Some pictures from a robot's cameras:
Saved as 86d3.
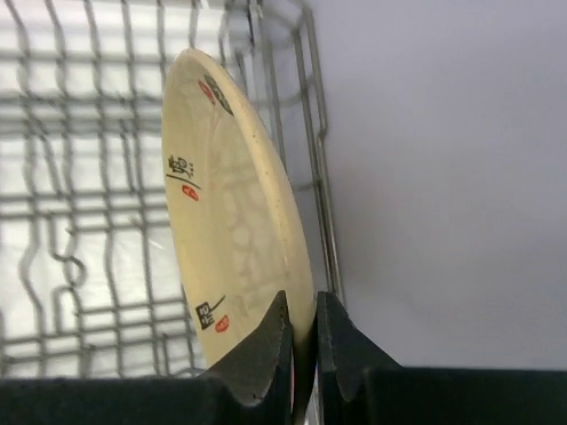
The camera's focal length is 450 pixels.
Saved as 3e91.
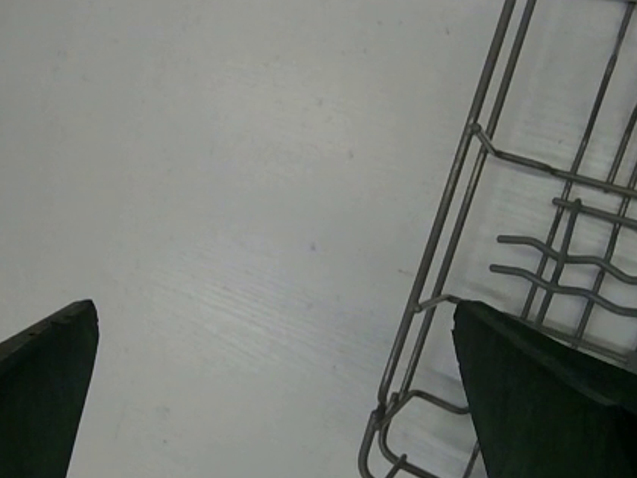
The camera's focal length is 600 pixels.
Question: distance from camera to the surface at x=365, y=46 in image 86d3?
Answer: 313 millimetres

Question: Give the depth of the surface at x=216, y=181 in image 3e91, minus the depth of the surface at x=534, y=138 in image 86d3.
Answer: 227 millimetres

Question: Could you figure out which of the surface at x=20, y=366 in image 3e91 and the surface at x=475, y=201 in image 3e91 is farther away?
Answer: The surface at x=475, y=201 in image 3e91

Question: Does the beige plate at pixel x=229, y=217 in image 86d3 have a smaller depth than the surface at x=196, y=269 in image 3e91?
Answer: Yes

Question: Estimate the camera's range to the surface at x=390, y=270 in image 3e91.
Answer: 369 millimetres

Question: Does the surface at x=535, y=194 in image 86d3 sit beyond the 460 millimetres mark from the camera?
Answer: No

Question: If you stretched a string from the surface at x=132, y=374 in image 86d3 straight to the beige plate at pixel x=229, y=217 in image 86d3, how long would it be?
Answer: 239 millimetres

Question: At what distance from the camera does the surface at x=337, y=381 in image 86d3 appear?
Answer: 73 millimetres

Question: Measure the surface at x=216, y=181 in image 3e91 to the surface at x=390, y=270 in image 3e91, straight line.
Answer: 138 millimetres

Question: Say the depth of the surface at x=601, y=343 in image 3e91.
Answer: 325 millimetres

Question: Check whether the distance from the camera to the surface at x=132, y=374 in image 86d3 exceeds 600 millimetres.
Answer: No

